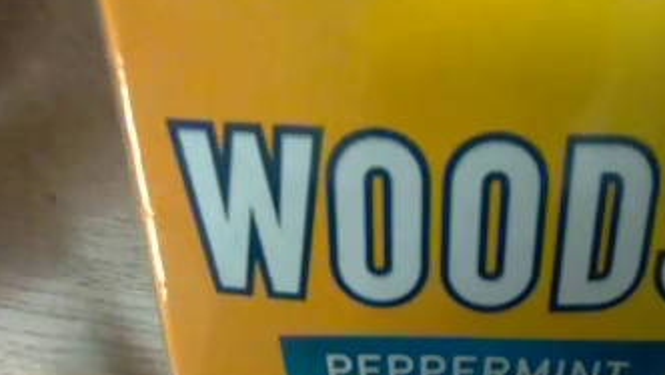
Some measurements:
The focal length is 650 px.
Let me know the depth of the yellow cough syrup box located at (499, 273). 0.050 m
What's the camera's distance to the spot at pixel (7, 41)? 0.269 m
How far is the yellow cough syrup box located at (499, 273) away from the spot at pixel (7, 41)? 0.263 m
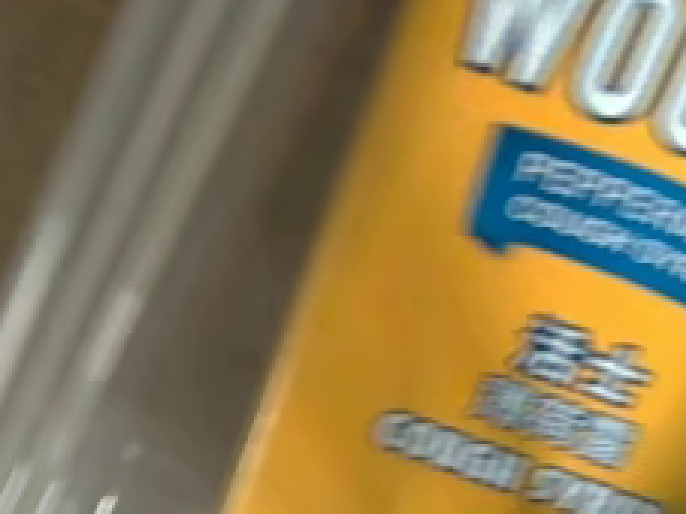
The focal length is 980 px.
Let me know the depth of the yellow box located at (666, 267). 0.090 m
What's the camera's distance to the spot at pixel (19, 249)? 0.186 m
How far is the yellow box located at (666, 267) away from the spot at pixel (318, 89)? 0.096 m
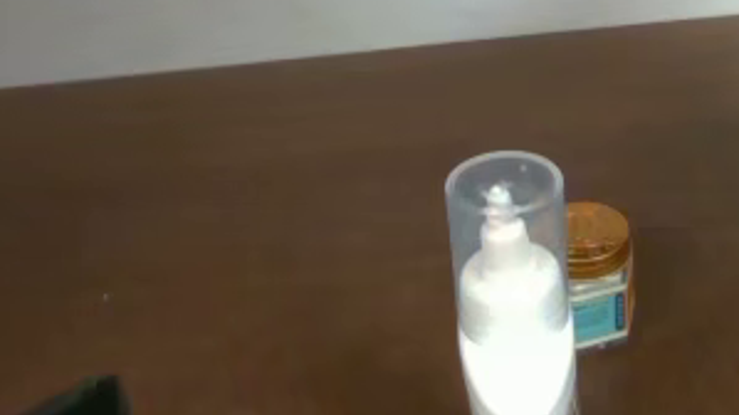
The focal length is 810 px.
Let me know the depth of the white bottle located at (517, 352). 0.194 m
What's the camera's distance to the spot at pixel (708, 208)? 0.390 m
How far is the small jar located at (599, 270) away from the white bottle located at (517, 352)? 0.121 m
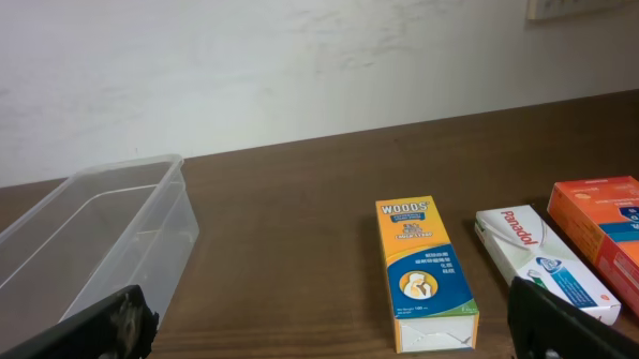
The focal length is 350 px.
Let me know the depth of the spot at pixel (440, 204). 0.401 m
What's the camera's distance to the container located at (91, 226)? 0.402 m
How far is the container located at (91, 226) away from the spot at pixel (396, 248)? 0.350 m
